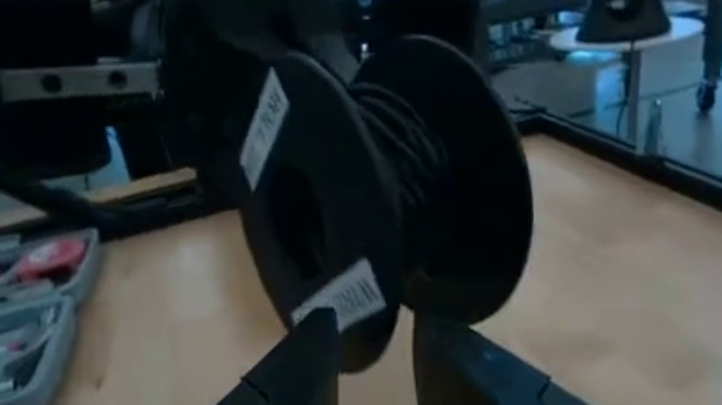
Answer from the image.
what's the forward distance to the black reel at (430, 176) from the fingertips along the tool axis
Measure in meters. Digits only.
0.038
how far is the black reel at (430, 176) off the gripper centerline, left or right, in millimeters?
right 16
